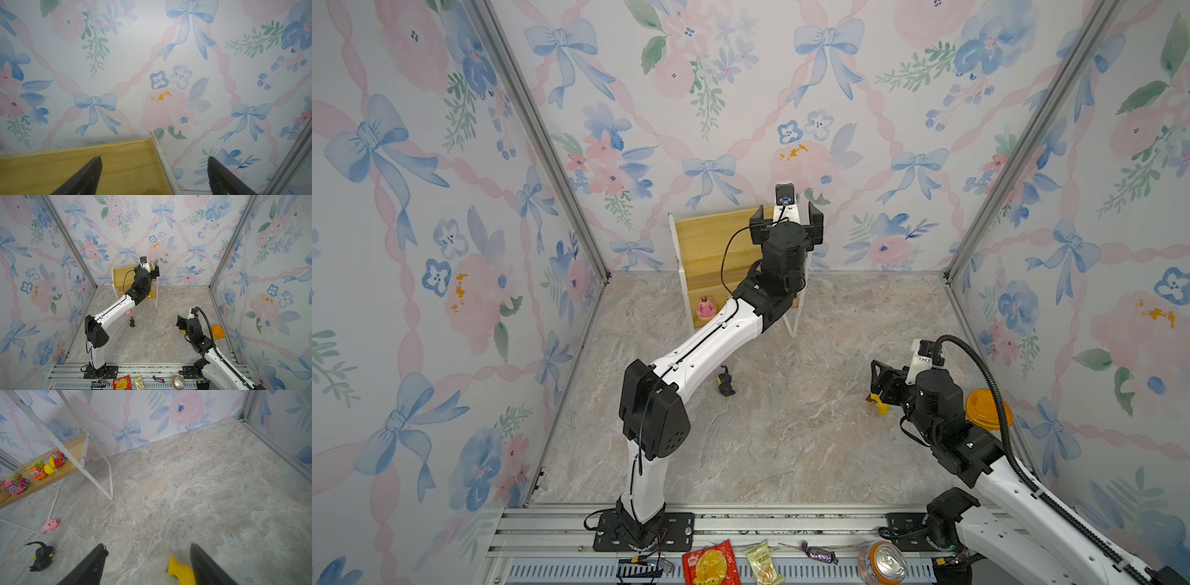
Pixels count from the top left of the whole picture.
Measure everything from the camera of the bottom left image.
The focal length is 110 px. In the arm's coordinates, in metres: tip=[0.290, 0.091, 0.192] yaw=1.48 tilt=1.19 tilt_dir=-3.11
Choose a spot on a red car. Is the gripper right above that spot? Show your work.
Red car: pixel (58, 458)
Spot straight below the gripper: (170, 568)
Gap right in the image: about -0.240 m
Gap up in the image: about 0.220 m
Image right, in the arm's axes = (cos(yaw), sin(yaw)) = (cos(1.48), sin(1.48)) = (0.091, 0.996)
Image up, in the arm's axes = (-sin(yaw), cos(yaw)) = (-0.996, 0.091)
Move = gap right * image right + gap up * image up = -0.240 * (0.091, 0.996) + 0.220 * (-0.996, 0.091) = (-0.241, -0.219) m
Target = tip + move = (0.290, 0.091) + (-0.241, -0.219) = (0.049, -0.128) m
Length of the move = sqrt((-0.241)^2 + (-0.219)^2) = 0.326 m
Lined up (within 0.02 m)? 0.326 >= 0.02, so no
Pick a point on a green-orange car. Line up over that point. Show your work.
Green-orange car: pixel (37, 470)
Spot straight below the gripper: (170, 568)
Gap right in the image: about -0.287 m
Gap up in the image: about 0.192 m
Image right, in the arm's axes = (cos(yaw), sin(yaw)) = (cos(1.48), sin(1.48)) = (0.091, 0.996)
Image up, in the arm's axes = (-sin(yaw), cos(yaw)) = (-0.996, 0.091)
Move = gap right * image right + gap up * image up = -0.287 * (0.091, 0.996) + 0.192 * (-0.996, 0.091) = (-0.217, -0.268) m
Target = tip + move = (0.290, 0.091) + (-0.217, -0.268) = (0.073, -0.177) m
Length of the move = sqrt((-0.217)^2 + (-0.268)^2) = 0.345 m
Lined up before moving (within 0.02 m)? 0.345 >= 0.02, so no
